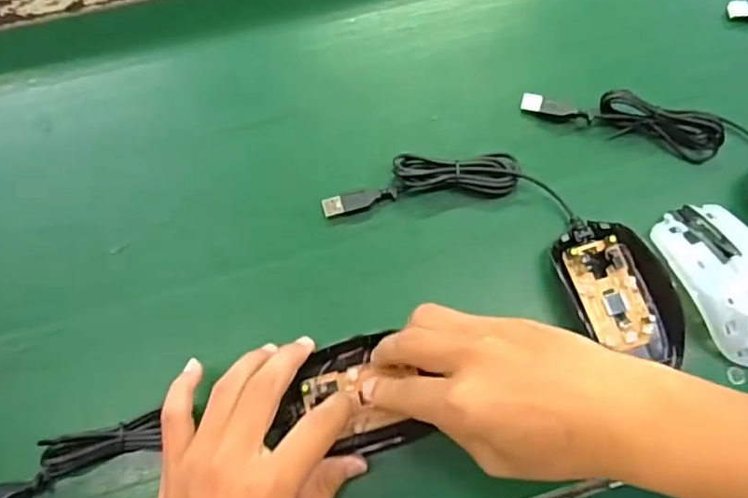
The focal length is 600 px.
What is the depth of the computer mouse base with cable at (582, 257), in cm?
38.7
